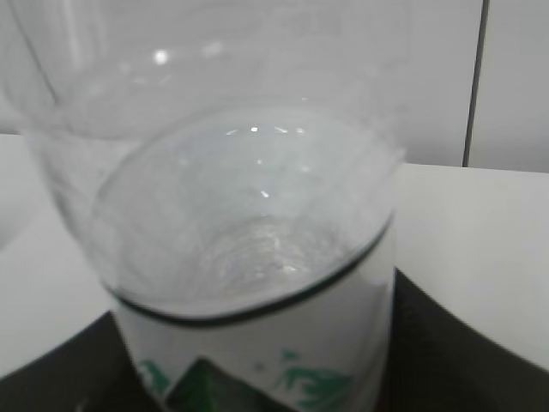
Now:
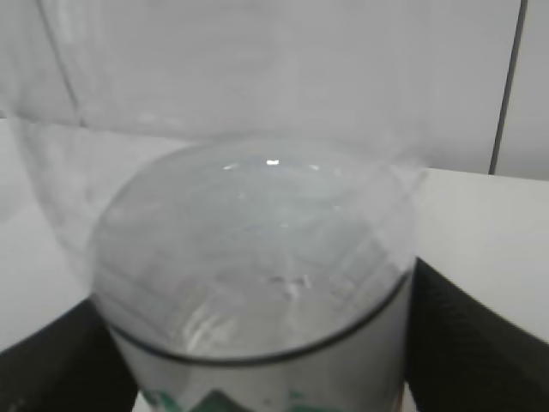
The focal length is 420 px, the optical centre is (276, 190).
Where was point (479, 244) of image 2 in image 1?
[453, 239]
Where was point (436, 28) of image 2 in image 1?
[405, 34]
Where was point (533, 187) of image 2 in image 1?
[503, 178]
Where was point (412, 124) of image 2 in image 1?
[389, 123]
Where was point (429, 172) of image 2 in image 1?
[407, 167]
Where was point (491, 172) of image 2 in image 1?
[464, 164]
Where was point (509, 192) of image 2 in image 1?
[481, 184]
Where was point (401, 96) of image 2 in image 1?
[376, 97]
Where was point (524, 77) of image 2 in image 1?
[490, 76]
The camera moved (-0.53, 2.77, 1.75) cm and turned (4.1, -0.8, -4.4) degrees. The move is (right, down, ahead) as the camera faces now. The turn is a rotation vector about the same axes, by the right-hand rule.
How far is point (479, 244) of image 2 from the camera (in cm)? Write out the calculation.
Same point in image 1: (453, 239)
Lens distortion: small
Without the rotation = (453, 239) rotated by (-4.1, 0.8, 4.4) degrees = (457, 284)
Parallax in y = 284 - 244 = 40 px
Pixels from centre = 284 - 190 = 94 px
Depth = (focal length × move down - pixels from centre × move ahead) / parallax = (420 × 2.77 - 94 × 1.75) / 40 = (1163.4 - 164.5) / 40 = 998.9 / 40 = 25.0 cm
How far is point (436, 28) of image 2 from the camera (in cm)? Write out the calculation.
Same point in image 1: (405, 34)
Lens distortion: small
Without the rotation = (405, 34) rotated by (-4.1, 0.8, 4.4) degrees = (419, 77)
Parallax in y = 77 - 28 = 49 px
Pixels from centre = 77 - 190 = -113 px
Depth = (focal length × move down - pixels from centre × move ahead) / parallax = (420 × 2.77 - (-113) × 1.75) / 49 = (1163.4 - (-197.75)) / 49 = 1361.15 / 49 = 27.8 cm
